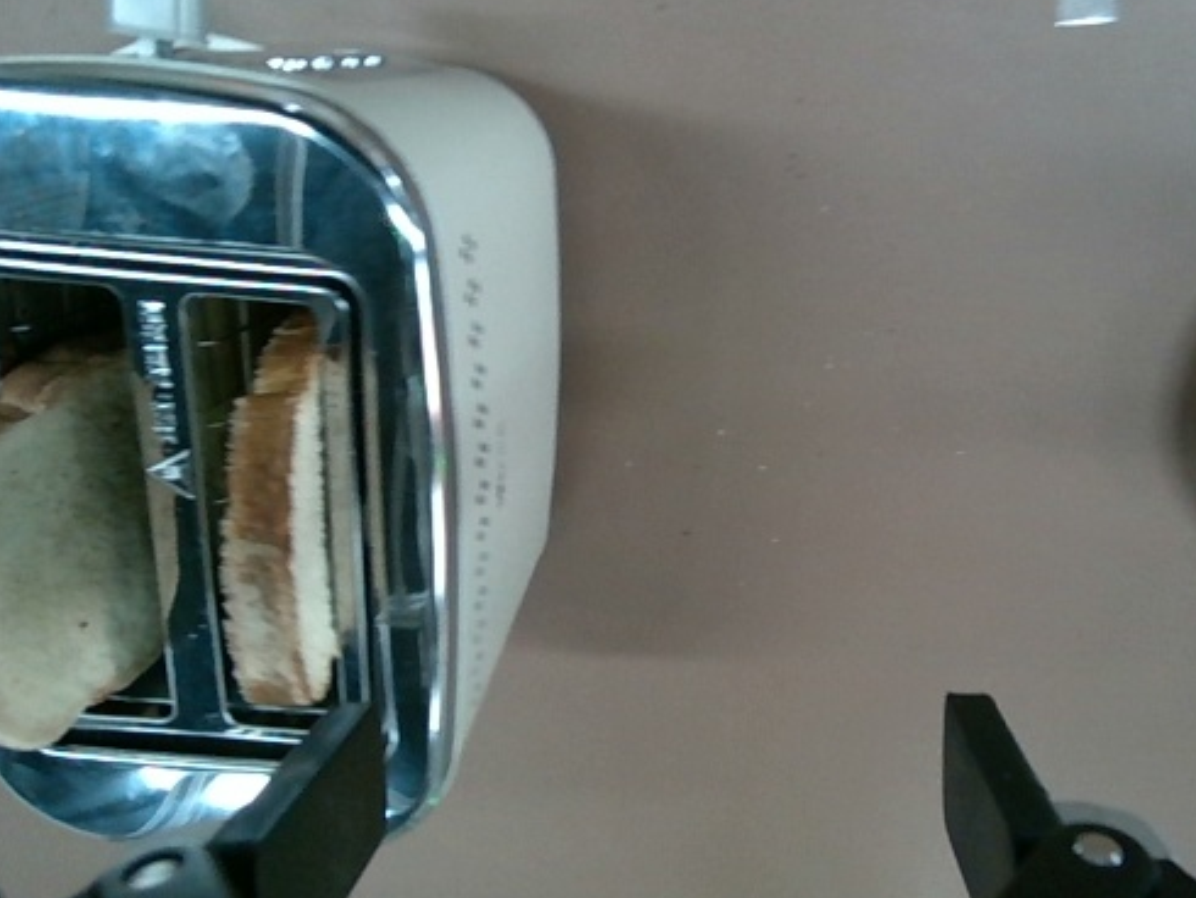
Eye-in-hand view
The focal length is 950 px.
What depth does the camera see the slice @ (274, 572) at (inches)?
About 9.0 in from the camera.
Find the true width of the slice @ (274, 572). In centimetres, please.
I'd estimate 2.2 cm.
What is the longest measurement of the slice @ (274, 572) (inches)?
About 3.8 in, I think.
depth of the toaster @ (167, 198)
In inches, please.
Approximately 9.2 in.
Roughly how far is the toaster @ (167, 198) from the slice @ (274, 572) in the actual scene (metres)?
Best guess: 0.097 m.
